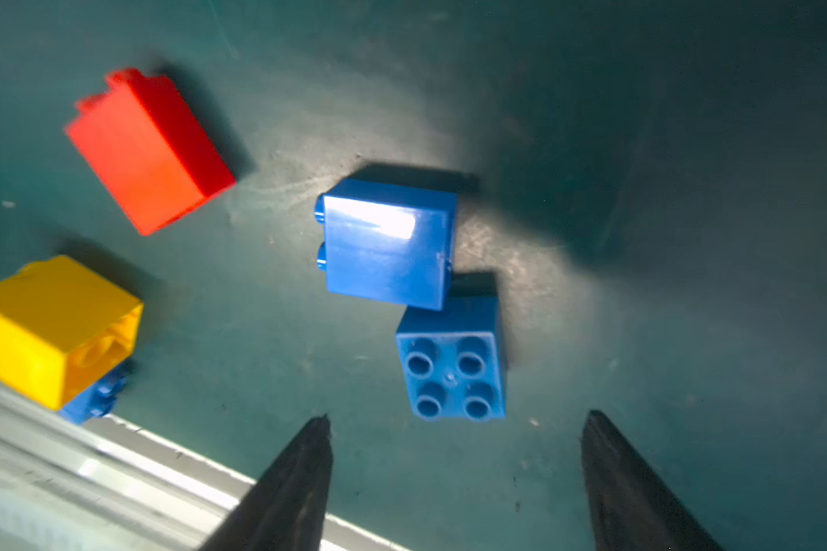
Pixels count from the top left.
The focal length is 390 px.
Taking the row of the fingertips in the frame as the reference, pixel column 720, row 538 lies below it.
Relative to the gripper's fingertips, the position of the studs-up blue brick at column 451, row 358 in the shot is higher.
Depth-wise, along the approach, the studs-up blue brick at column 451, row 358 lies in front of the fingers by 0.028 m.
